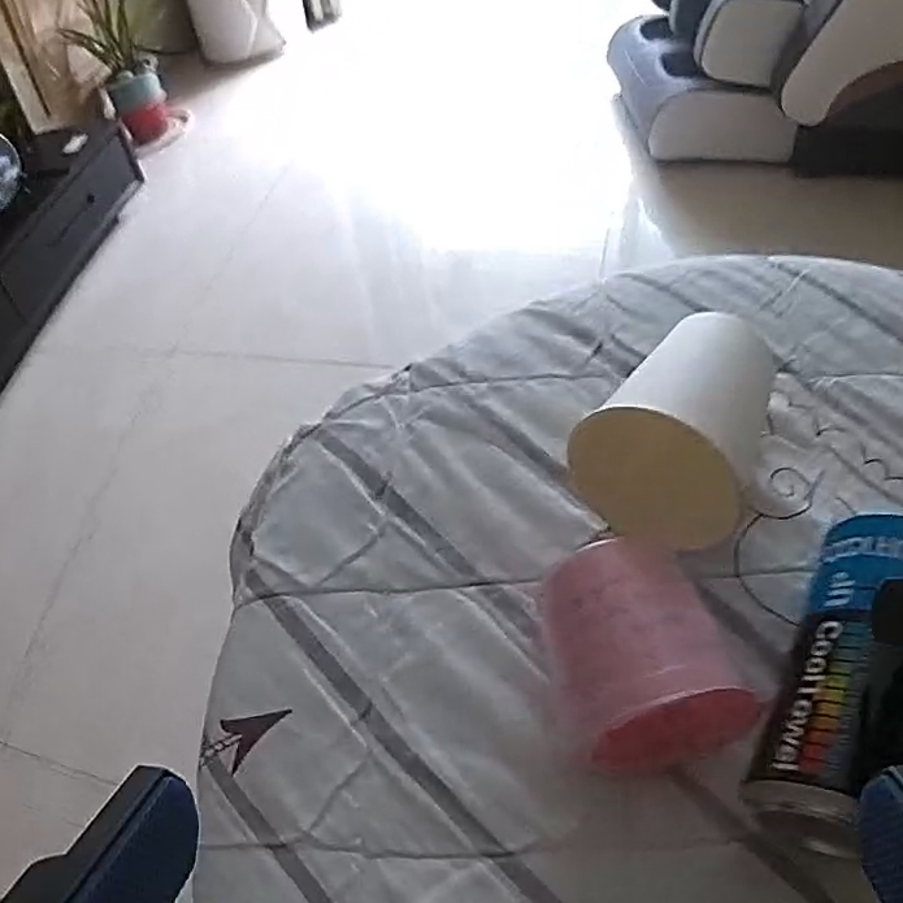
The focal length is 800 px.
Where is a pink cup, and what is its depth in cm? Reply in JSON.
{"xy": [651, 693], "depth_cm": 24.1}
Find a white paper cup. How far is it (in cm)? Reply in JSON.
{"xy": [665, 457], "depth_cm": 28.7}
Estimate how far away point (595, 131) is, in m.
1.740
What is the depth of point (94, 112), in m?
1.776
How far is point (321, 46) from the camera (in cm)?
210.6
